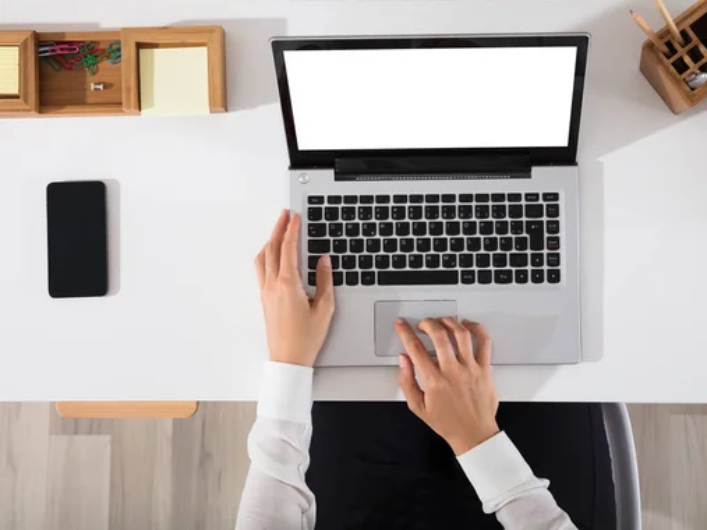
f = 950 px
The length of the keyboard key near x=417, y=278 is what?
9.1 cm
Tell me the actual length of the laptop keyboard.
28.7 cm
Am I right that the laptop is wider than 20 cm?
yes
